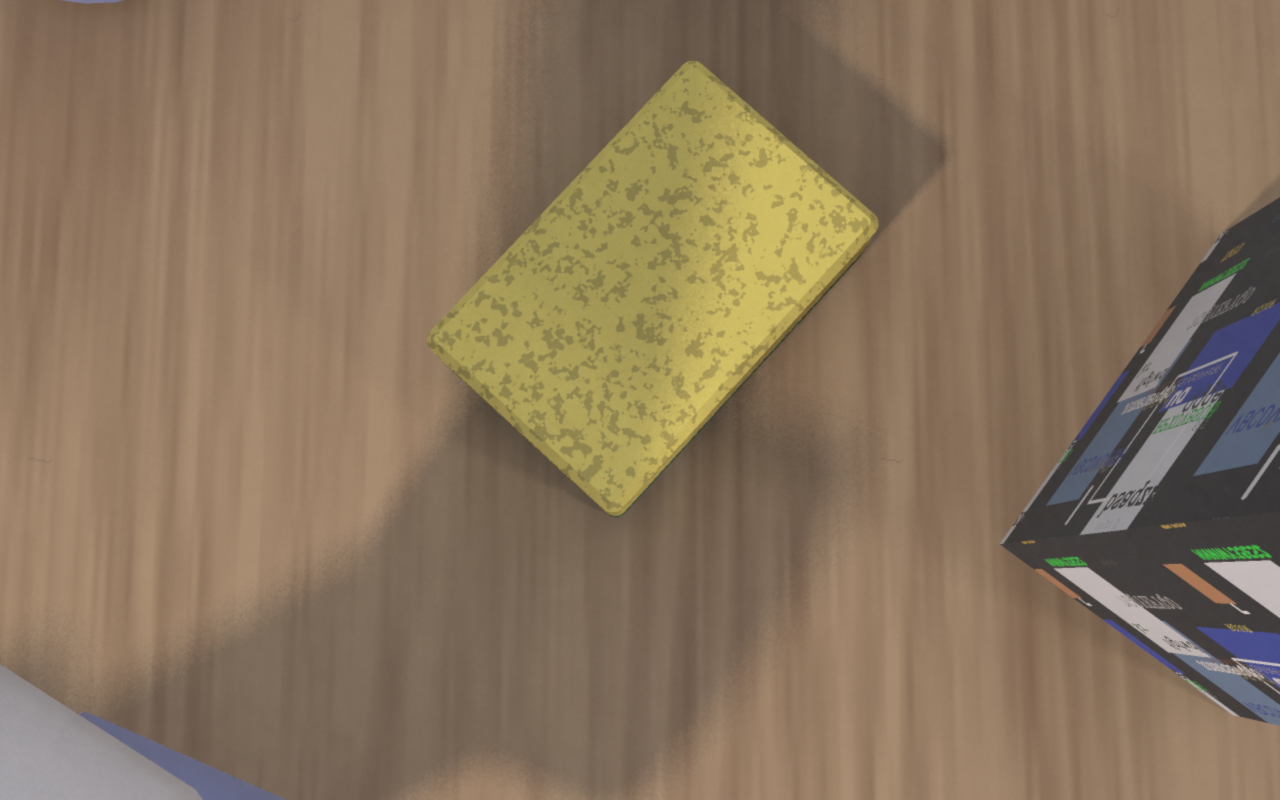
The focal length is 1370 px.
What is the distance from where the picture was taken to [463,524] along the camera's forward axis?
315 mm

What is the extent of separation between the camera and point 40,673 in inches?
12.27

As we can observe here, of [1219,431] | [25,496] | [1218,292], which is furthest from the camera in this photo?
[25,496]

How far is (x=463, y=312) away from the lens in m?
0.29

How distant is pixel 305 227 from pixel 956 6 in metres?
0.17

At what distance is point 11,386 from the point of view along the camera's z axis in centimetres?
32.1

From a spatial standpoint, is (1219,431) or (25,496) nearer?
(1219,431)

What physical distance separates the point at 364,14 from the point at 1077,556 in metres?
0.21

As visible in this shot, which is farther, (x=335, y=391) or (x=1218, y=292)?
(x=335, y=391)

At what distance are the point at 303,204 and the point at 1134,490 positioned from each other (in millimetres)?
197

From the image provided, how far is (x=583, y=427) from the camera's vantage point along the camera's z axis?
291 millimetres

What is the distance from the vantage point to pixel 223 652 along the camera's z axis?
1.023ft

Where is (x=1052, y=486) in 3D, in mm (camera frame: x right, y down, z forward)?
(91, 19, 302)

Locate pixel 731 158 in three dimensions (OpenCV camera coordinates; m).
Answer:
(0.020, -0.053, 0.299)

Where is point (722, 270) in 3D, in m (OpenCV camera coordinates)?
(0.018, -0.028, 0.295)

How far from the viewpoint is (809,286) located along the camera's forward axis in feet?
0.97

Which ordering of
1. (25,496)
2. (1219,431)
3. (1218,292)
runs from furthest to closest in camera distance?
(25,496)
(1218,292)
(1219,431)

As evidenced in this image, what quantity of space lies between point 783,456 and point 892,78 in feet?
0.31

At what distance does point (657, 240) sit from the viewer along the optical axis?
0.30 m

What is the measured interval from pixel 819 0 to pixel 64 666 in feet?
0.77

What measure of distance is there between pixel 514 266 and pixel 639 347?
0.106 ft

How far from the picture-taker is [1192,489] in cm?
20.9
